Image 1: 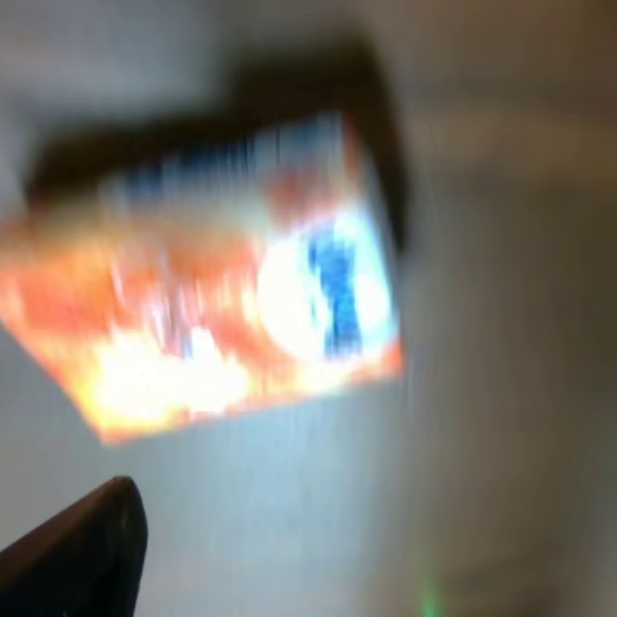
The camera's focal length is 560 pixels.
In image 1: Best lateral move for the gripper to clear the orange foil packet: right.
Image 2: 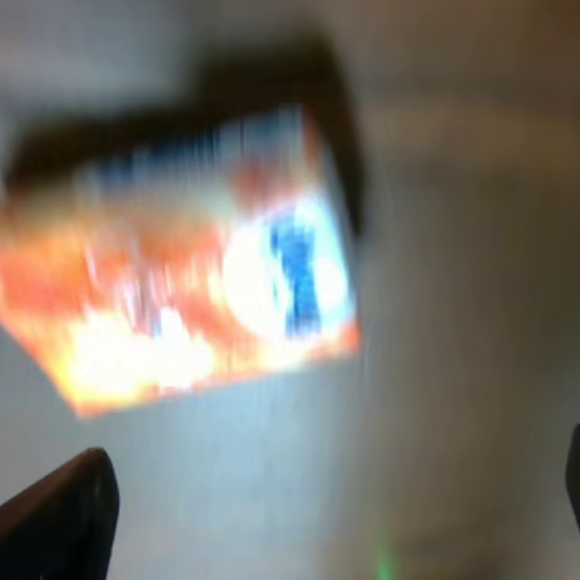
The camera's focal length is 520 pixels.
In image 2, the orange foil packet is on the left.
